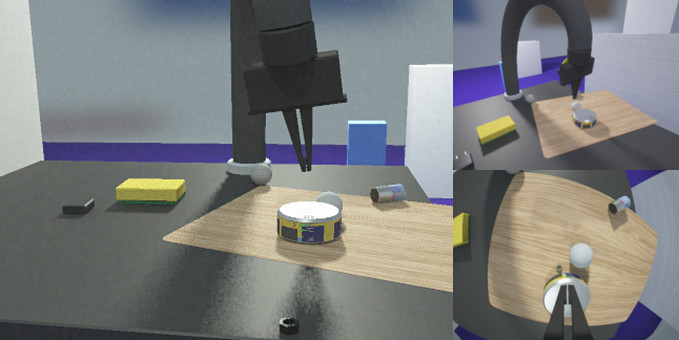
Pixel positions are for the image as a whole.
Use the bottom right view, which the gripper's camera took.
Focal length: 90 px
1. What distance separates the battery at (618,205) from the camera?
around 141 mm
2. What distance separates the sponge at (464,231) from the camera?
around 111 mm
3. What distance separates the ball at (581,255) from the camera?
around 131 mm
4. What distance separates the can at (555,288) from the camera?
around 137 mm
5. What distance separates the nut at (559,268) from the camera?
around 167 mm
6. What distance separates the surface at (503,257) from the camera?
around 153 mm
